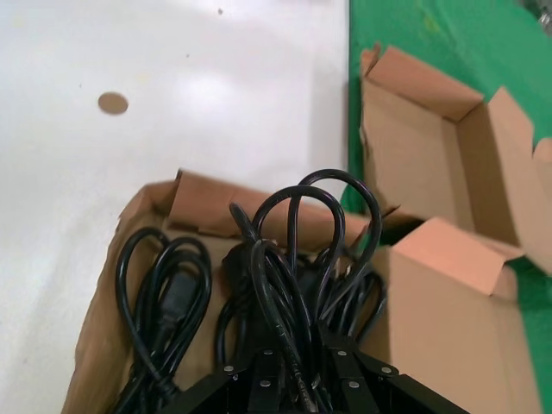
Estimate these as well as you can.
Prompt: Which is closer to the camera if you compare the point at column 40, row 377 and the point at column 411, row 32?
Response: point at column 40, row 377

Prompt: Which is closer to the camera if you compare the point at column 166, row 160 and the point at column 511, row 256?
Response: point at column 166, row 160

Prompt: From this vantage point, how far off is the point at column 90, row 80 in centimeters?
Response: 32.9

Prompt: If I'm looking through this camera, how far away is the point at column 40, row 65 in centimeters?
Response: 31.8

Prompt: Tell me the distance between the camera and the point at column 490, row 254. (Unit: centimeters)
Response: 36.2

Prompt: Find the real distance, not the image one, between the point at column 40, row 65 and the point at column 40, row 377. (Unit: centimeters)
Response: 27.5

